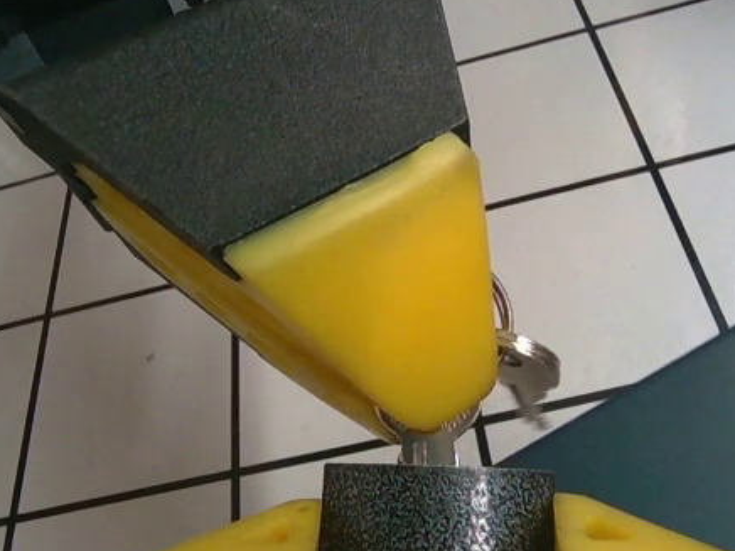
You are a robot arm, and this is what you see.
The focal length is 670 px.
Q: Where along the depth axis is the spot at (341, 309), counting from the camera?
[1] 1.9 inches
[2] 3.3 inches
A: 2
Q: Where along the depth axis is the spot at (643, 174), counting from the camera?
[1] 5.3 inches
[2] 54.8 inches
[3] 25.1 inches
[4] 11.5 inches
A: 4
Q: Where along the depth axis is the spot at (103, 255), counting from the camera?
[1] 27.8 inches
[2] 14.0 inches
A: 2
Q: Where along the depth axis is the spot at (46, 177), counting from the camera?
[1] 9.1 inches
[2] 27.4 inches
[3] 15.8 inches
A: 3
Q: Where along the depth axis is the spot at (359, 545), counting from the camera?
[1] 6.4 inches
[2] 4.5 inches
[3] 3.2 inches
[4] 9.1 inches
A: 3
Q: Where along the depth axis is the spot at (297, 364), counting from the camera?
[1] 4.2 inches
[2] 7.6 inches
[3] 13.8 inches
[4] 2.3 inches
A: 1
